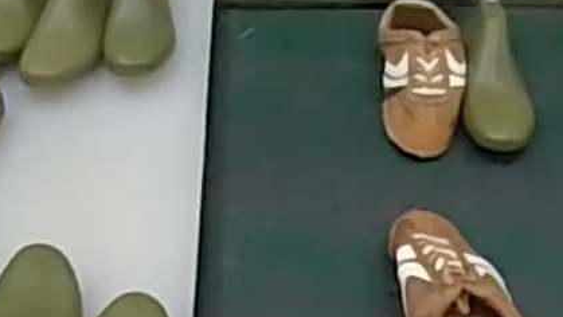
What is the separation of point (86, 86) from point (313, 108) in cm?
25.7

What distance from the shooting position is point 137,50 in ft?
3.27

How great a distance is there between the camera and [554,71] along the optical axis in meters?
1.11

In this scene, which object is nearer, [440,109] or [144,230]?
[144,230]

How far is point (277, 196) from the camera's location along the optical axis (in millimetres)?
933

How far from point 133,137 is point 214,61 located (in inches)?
7.73

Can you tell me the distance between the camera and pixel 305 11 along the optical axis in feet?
4.03

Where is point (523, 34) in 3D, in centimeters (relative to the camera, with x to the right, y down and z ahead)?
(29.5, -15.2, 115.3)

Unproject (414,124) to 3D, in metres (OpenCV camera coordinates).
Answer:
(0.142, -0.036, 0.996)

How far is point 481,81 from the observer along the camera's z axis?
41.11 inches

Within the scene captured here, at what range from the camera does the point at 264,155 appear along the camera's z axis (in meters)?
0.98

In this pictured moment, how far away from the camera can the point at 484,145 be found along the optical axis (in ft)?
3.17

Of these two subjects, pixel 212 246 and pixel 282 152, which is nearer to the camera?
pixel 212 246

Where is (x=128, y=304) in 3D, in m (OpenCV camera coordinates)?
(-0.123, 0.117, 0.723)

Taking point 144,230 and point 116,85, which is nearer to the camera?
point 144,230

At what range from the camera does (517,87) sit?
104.0 cm

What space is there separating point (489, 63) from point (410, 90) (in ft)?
0.34

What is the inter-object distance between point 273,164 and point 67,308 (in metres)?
0.32

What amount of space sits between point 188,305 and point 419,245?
0.21 meters

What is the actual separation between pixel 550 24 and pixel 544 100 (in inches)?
5.42

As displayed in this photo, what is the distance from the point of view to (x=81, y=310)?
2.417ft
